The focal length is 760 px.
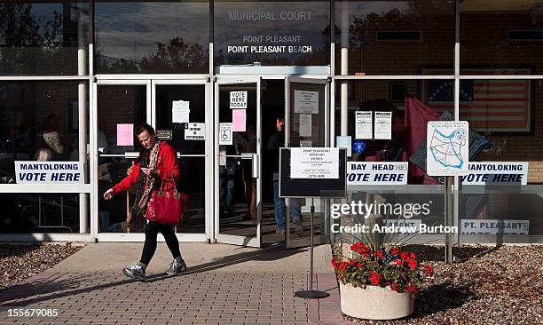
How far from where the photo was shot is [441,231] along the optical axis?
10812mm

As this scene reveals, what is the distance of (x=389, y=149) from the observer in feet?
35.7

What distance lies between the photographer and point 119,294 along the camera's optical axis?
798 centimetres

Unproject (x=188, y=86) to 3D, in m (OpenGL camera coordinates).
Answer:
(-1.19, 1.09, -10.95)

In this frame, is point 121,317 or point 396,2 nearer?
point 121,317

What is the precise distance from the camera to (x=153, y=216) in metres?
8.34

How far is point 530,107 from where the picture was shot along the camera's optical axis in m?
10.9

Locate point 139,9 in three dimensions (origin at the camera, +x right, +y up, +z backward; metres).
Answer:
(-1.92, 2.23, -11.10)

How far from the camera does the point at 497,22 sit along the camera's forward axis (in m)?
10.9

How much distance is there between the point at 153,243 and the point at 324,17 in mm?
4390

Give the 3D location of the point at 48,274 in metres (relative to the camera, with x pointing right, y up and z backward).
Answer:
(-2.63, -1.32, -8.98)

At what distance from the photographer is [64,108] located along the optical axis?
36.1 ft

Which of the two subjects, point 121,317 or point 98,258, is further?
point 98,258

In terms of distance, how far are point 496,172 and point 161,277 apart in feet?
16.6

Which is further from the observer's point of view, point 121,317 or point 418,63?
point 418,63

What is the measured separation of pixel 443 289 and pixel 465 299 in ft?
1.38

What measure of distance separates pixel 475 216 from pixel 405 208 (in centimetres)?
100

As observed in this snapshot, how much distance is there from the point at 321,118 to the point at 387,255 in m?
4.07

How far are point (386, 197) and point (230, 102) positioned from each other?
2606 mm

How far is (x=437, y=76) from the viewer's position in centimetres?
1089

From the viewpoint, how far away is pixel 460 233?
1088 centimetres
